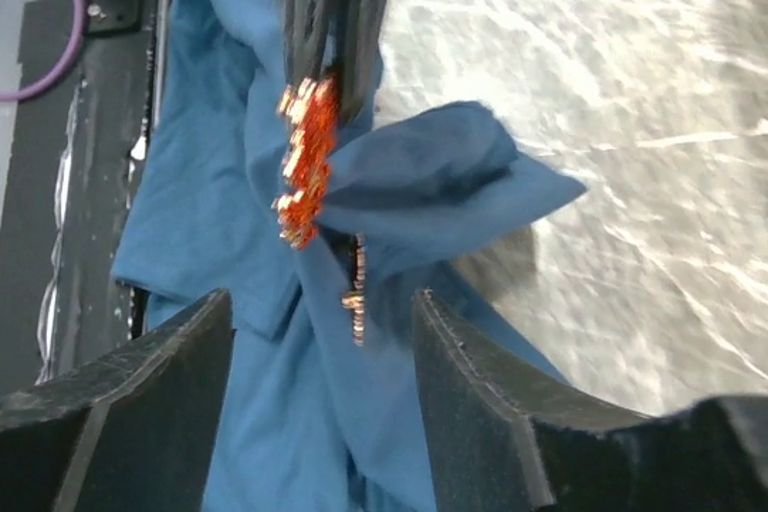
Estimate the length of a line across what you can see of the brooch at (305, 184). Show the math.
Physical size ≈ 4.1 cm
Opposite edges: (303, 247), (310, 79)
Apparent size = √((310 - 303)² + (247 - 79)²) = 168 px
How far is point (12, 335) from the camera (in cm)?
41.1
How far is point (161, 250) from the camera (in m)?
0.398
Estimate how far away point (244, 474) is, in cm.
35.5
